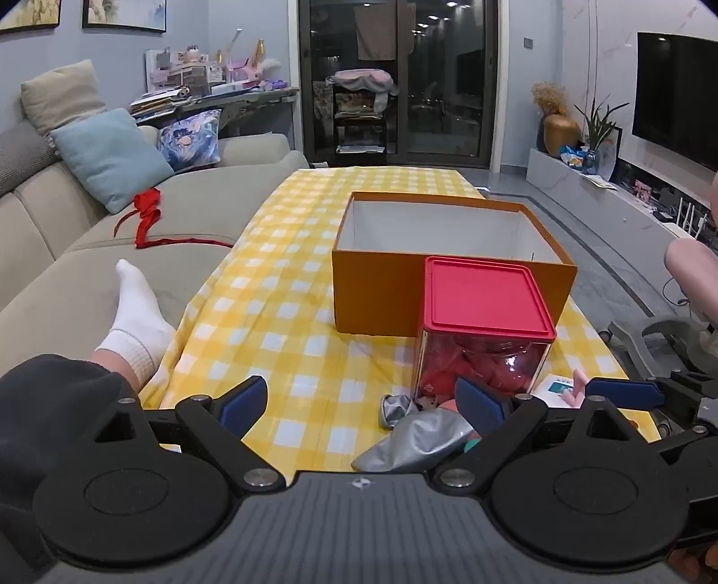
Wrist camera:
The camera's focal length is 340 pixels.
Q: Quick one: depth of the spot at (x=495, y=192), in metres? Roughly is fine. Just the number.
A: 2.18
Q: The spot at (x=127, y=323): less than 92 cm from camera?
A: yes
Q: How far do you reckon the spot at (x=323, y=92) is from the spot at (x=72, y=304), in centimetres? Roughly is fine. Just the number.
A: 255
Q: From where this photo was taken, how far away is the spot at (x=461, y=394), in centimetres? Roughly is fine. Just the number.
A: 14
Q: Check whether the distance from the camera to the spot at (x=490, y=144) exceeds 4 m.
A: no
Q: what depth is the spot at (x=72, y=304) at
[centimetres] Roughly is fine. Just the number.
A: 48
